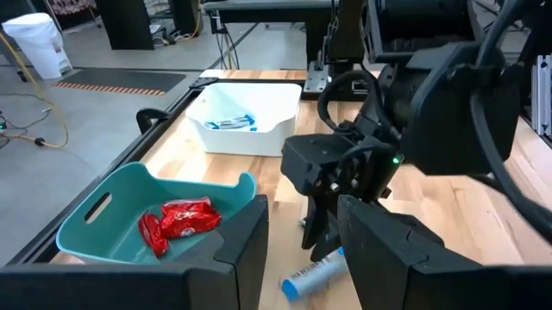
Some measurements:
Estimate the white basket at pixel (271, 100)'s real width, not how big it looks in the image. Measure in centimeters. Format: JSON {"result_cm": 18.4}
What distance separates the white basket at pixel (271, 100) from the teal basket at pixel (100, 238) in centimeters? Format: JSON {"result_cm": 37.6}
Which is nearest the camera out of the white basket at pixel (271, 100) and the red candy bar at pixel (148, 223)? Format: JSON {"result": "red candy bar"}
